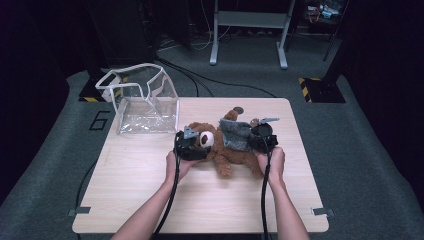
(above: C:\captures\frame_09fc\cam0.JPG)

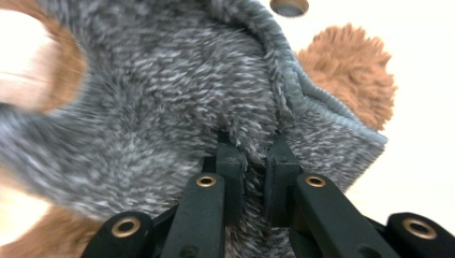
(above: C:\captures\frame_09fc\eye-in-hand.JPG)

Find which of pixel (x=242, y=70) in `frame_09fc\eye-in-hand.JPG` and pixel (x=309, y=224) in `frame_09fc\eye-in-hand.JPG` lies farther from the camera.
pixel (x=242, y=70) in `frame_09fc\eye-in-hand.JPG`

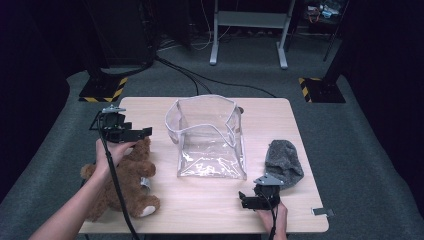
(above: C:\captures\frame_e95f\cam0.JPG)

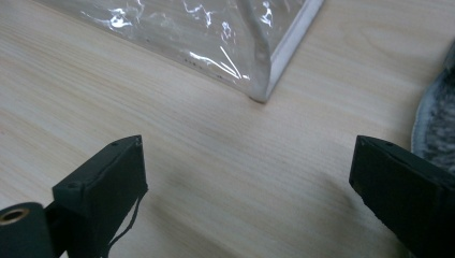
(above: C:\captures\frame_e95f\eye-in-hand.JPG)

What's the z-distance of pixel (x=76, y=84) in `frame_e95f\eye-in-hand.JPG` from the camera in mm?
about 141 millimetres

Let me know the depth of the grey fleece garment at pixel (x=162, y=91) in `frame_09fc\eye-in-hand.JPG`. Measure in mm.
about 98 millimetres

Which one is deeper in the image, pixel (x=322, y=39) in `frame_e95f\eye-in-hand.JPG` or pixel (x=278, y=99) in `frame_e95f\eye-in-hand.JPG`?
pixel (x=322, y=39) in `frame_e95f\eye-in-hand.JPG`

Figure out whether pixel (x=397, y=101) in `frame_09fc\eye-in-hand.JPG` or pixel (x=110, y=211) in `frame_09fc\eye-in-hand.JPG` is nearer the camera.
pixel (x=110, y=211) in `frame_09fc\eye-in-hand.JPG`

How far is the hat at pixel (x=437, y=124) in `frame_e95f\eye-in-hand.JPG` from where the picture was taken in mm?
about 101 millimetres

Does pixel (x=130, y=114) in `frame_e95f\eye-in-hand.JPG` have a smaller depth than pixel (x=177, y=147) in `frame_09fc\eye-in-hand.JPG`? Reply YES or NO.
NO

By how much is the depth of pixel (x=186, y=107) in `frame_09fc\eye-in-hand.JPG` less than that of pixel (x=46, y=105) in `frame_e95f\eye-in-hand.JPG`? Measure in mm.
39 millimetres

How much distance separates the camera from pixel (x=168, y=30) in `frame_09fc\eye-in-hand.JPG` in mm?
about 95 millimetres

